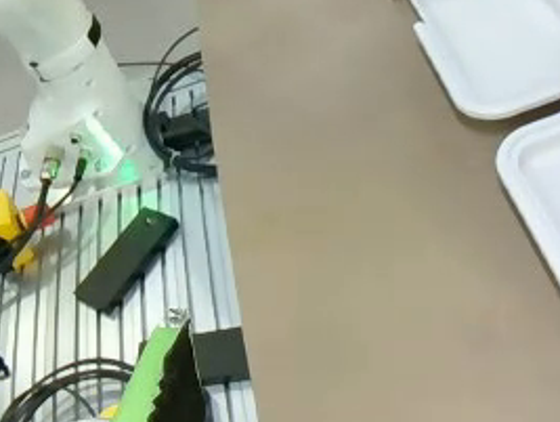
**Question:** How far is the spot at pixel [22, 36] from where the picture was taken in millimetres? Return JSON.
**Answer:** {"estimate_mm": 893}

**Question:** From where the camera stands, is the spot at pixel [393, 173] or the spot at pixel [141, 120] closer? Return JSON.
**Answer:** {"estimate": "spot at pixel [393, 173]"}

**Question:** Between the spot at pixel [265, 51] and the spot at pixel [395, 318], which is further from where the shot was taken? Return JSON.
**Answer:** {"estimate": "spot at pixel [265, 51]"}

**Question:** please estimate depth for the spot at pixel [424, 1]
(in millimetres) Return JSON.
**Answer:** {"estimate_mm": 861}

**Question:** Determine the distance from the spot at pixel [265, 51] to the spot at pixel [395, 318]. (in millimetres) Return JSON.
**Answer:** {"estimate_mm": 420}

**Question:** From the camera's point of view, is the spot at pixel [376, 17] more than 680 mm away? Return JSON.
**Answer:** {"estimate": true}

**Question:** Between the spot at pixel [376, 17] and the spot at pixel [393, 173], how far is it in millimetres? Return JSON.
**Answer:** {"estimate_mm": 256}

